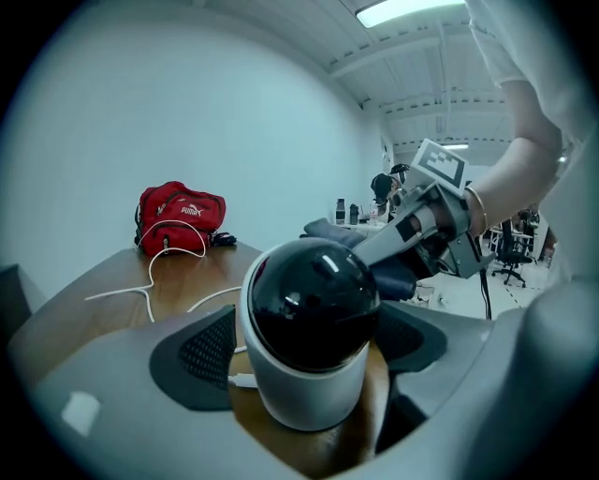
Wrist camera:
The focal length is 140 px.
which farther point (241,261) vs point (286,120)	point (286,120)
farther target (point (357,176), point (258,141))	point (357,176)
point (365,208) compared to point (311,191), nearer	point (311,191)
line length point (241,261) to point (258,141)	2.9 ft
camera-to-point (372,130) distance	6.3 ft
